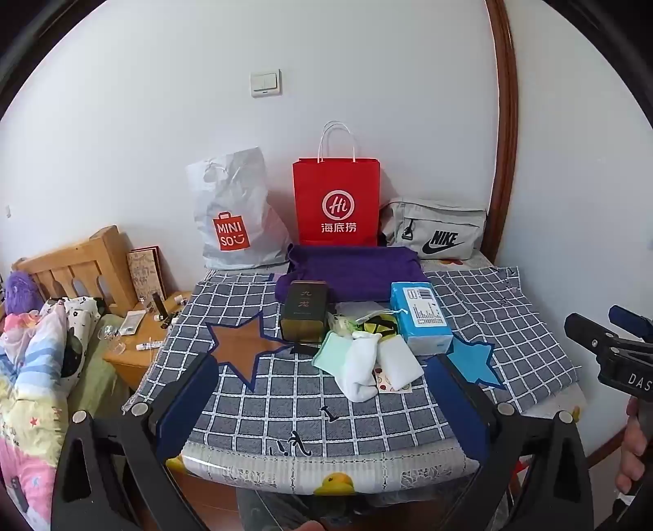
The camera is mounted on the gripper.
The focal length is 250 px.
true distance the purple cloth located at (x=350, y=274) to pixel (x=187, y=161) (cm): 62
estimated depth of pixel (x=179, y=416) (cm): 7
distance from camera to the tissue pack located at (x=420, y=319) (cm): 42
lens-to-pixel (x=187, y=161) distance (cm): 65
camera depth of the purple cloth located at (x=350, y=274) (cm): 64
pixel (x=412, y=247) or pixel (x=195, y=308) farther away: pixel (x=412, y=247)
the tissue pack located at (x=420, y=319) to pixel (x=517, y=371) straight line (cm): 24
